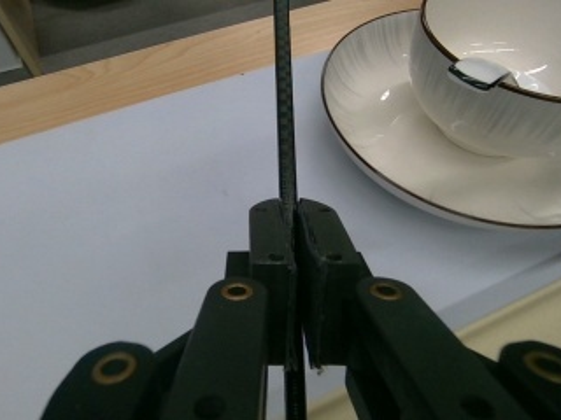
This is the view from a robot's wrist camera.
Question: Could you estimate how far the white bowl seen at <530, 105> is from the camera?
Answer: 16.5 cm

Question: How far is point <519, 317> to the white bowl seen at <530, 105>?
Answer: 9.3 cm

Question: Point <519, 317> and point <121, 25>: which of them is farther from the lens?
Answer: Point <121, 25>

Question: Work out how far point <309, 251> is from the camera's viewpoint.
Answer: 8.2 cm

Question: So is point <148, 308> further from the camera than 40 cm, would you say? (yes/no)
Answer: No

